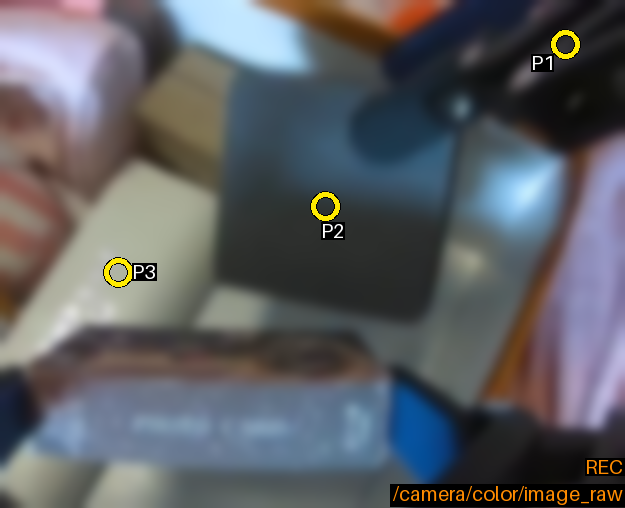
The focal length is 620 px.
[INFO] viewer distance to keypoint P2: 7.3in
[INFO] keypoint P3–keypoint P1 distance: 7.9in
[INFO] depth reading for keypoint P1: 4.3in
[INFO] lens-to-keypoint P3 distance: 10.0in
